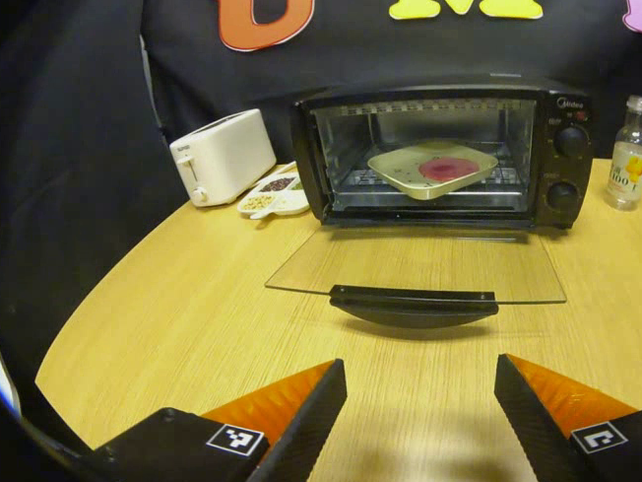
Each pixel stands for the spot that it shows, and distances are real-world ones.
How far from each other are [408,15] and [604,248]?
61.7cm

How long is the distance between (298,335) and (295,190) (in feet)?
0.992

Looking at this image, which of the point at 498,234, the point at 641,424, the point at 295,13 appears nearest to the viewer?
the point at 641,424

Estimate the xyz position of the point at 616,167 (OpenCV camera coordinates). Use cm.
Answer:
(37.5, -11.4, 26.3)

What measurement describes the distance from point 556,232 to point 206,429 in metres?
0.395

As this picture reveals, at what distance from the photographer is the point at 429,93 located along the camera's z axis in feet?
0.847

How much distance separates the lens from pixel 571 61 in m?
0.390

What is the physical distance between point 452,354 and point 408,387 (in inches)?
1.93

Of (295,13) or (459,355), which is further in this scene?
(295,13)

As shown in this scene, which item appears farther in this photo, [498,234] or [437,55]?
[437,55]

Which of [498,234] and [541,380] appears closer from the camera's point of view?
[541,380]

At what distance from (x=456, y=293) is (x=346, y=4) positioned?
0.688 meters

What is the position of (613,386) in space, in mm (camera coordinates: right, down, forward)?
(202, 132, 132)

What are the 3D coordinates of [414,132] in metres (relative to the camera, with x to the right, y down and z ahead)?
(0.153, -0.217, 0.504)

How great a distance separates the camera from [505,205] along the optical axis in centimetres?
31.3

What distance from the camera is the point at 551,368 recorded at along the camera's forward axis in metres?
0.174

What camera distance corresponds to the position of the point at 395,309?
237mm

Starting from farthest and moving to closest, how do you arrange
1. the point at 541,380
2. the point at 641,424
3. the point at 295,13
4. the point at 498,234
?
the point at 295,13, the point at 498,234, the point at 541,380, the point at 641,424

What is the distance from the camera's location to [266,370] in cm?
26.6

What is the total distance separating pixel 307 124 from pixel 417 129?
25.6 centimetres

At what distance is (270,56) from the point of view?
61.7cm

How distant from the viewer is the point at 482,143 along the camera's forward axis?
445 mm

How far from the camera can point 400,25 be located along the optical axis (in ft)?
1.623
